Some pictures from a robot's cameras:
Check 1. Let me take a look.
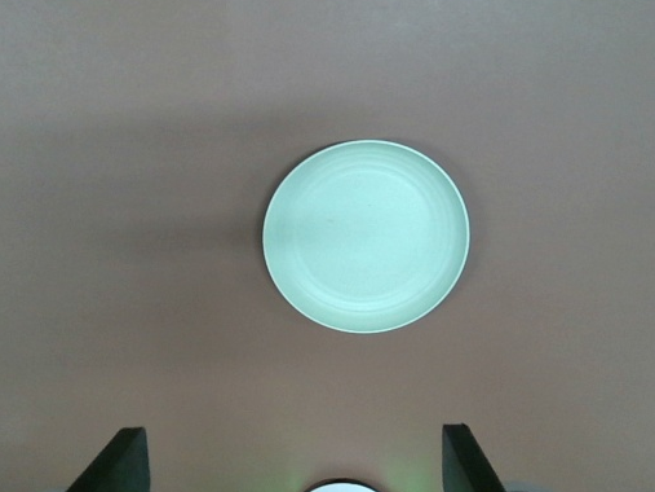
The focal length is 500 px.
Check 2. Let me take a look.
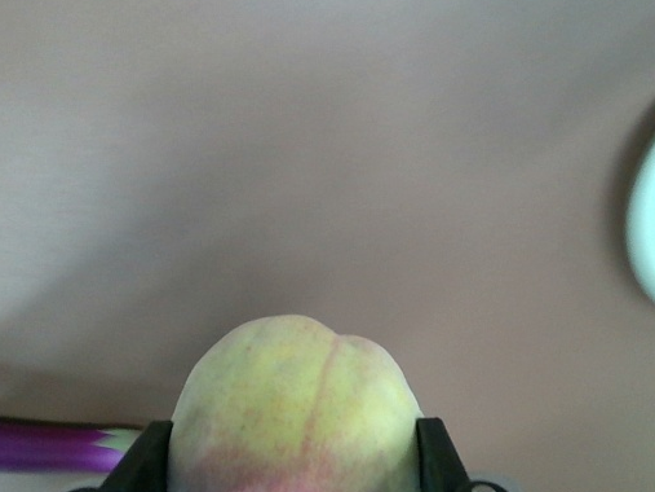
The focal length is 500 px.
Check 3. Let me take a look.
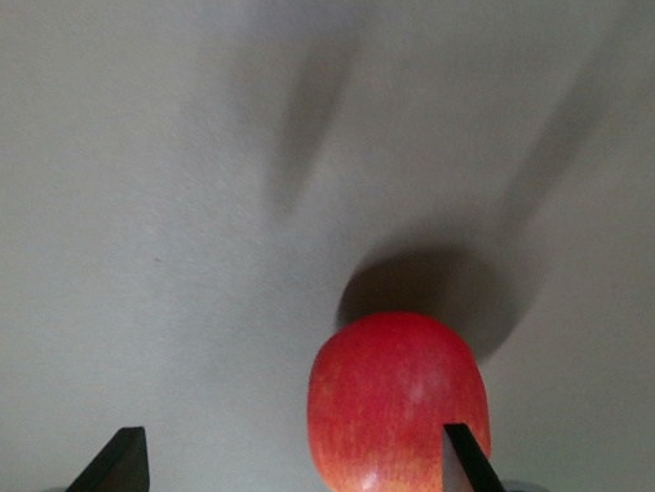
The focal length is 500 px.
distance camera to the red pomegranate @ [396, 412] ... 169 mm
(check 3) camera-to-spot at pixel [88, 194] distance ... 209 mm
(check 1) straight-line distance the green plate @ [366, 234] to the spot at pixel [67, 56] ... 363 mm
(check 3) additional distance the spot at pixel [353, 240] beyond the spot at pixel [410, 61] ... 38 mm
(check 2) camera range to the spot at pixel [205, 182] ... 353 mm
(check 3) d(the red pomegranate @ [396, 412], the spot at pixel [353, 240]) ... 74 mm
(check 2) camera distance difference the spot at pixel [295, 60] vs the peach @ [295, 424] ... 185 mm
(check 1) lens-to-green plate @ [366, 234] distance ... 565 mm
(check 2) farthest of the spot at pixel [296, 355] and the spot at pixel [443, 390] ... The spot at pixel [443, 390]
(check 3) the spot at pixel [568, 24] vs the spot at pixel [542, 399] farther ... The spot at pixel [542, 399]
